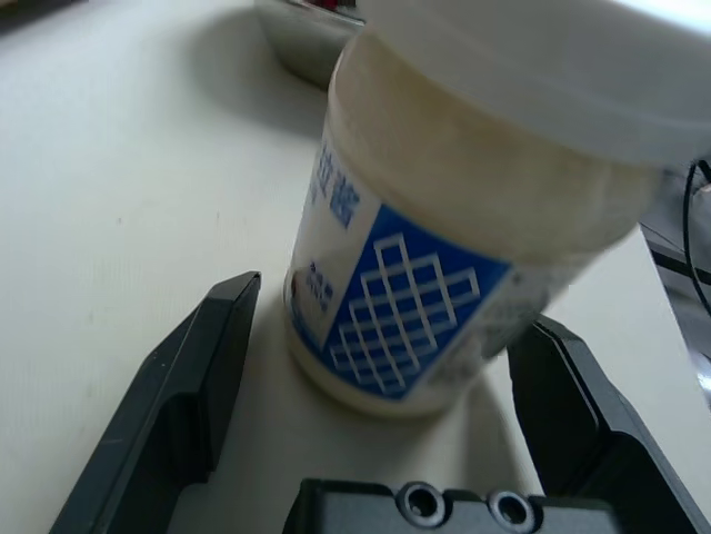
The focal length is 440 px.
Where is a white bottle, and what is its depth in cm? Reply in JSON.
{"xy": [502, 132], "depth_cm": 5.8}
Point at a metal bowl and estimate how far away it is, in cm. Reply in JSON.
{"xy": [307, 33], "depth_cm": 17.4}
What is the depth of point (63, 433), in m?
0.088
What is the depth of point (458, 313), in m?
0.071
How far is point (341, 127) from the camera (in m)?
0.065
